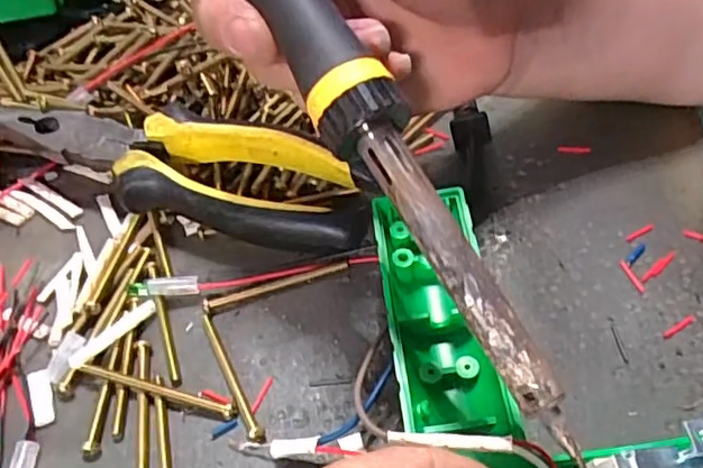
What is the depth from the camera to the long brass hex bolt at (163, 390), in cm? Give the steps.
Opposite edges: (83, 366), (235, 413)
Real size parallel to the image plane ≈ 5.5 cm
Size in the image = √((235 - 83)² + (413 - 366)²) = 159 px
Focal length ≈ 630 px
Depth = focal length · real size / size in the image = 630 · 5.5 / 159 = 21.8 cm
